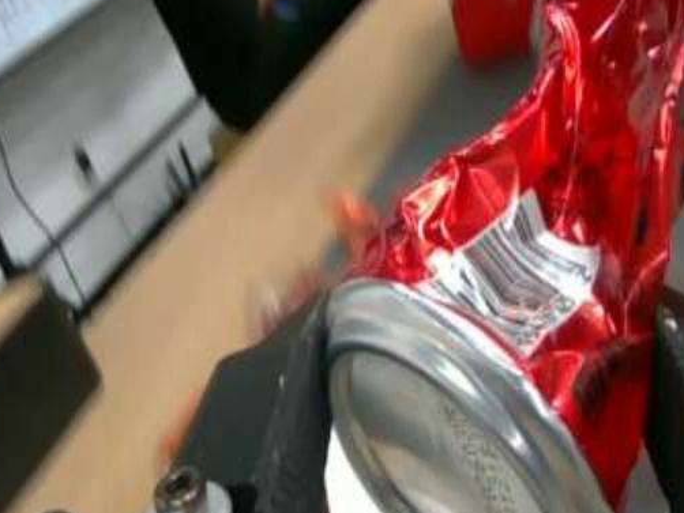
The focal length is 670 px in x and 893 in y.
the surface at <288, 63> distance from the surface at <68, 227> ... 1.226 m
the surface at <572, 51> camera distance ... 0.113 m
point-to-point distance the surface at <365, 447>–the surface at <153, 306> ... 0.451 m
